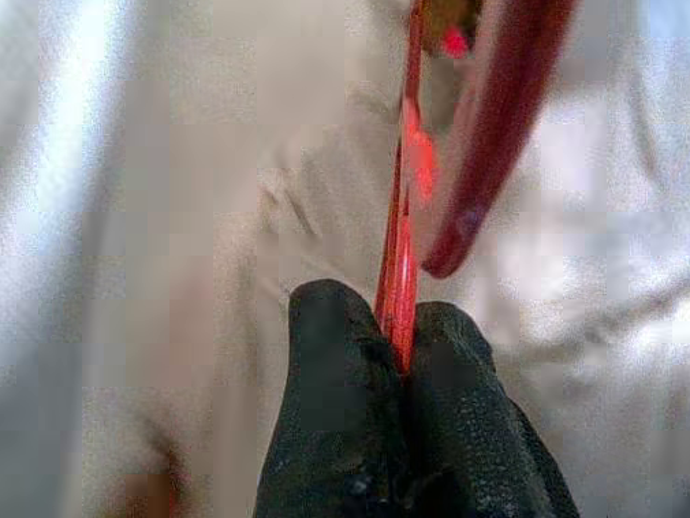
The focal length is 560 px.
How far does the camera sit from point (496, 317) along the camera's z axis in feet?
0.56

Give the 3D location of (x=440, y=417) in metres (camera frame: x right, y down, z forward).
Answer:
(0.011, 0.019, 0.064)

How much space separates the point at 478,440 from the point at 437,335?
0.065ft

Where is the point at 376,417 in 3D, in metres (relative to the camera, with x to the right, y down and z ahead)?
(0.004, 0.018, 0.062)

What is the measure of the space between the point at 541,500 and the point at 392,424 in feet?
0.06

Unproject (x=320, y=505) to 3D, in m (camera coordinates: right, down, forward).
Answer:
(-0.002, 0.025, 0.054)

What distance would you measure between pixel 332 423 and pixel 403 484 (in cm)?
1.1

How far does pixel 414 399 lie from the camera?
6.9 cm

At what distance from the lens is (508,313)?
17.0 cm

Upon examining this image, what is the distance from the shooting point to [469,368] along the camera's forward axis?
6.9cm

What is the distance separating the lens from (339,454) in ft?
0.19

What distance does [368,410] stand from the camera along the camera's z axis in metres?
0.06

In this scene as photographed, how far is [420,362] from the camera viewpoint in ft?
0.24

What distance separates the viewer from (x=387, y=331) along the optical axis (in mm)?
84

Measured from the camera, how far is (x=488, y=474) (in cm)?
5.7
